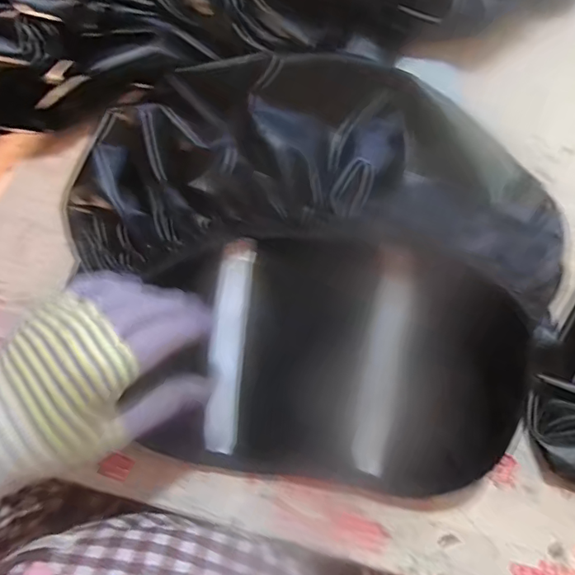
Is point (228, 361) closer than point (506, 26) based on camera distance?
Yes

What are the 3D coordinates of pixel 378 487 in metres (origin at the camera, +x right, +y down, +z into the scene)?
(0.065, 0.144, 0.374)

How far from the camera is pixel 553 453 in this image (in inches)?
15.48

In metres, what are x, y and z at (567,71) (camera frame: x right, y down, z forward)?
(0.253, -0.196, 0.503)

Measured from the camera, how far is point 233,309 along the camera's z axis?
15.83 inches

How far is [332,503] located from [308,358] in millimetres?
107

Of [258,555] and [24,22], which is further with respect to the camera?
[24,22]

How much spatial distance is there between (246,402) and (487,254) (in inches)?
7.99

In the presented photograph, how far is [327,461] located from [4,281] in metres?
0.30

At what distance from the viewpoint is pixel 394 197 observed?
424 millimetres

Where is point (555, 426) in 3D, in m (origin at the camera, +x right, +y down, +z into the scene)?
(0.196, 0.103, 0.396)

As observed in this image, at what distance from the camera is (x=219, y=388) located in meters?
0.39

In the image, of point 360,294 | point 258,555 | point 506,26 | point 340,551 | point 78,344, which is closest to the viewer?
point 78,344

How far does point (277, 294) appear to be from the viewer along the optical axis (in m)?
0.41

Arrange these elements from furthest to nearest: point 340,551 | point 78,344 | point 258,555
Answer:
point 340,551, point 258,555, point 78,344

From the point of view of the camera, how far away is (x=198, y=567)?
28.1cm

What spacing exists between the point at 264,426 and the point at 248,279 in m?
0.11

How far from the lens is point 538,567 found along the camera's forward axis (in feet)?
1.26

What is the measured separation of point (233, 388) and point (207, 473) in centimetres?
6.5

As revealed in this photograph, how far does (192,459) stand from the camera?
0.38 meters

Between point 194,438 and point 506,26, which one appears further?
point 506,26

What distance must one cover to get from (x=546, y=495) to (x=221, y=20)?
45.5 cm

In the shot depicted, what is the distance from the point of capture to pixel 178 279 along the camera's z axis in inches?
15.30
